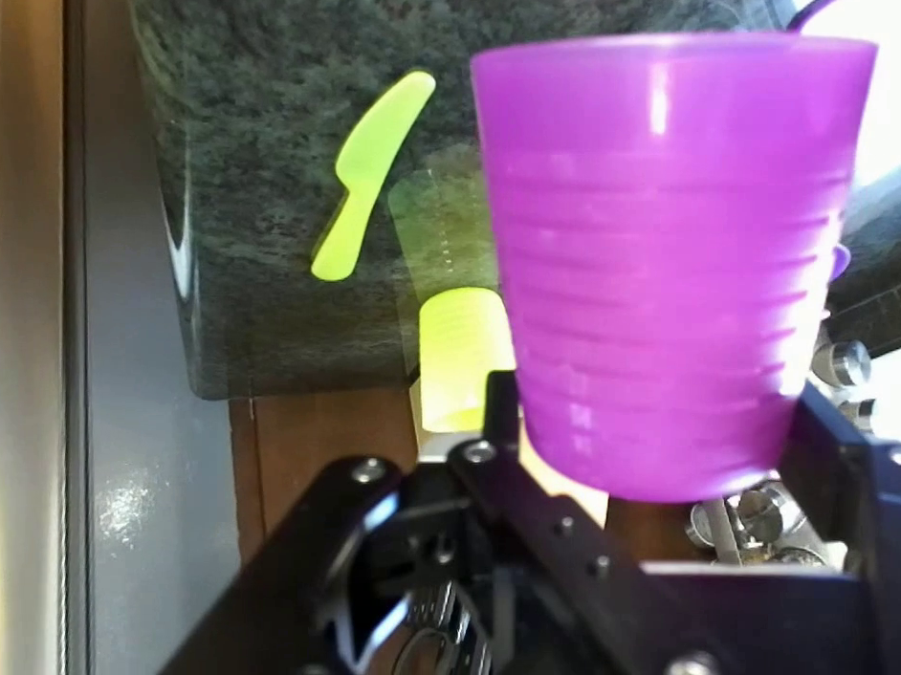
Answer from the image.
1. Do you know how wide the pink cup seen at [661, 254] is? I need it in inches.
2.4
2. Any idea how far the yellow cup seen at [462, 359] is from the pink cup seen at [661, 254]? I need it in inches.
13.4
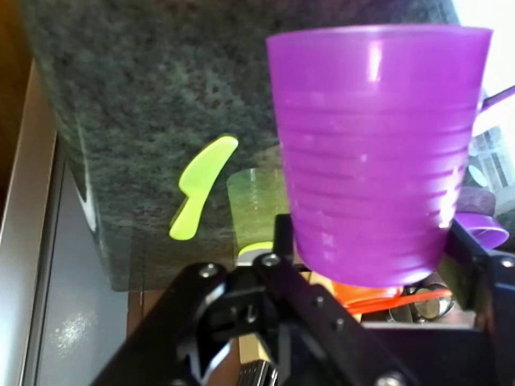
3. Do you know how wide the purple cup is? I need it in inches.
2.3
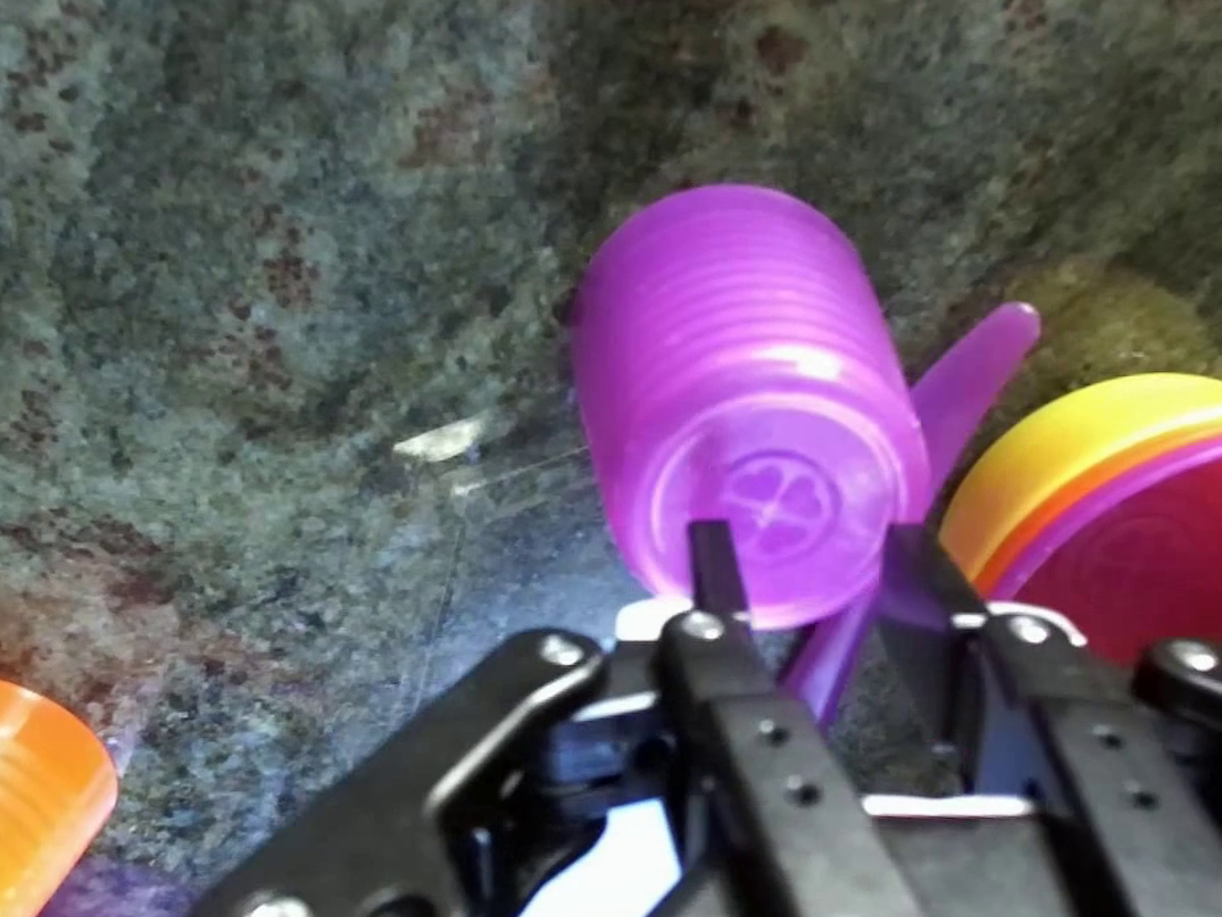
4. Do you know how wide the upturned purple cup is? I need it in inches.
2.3
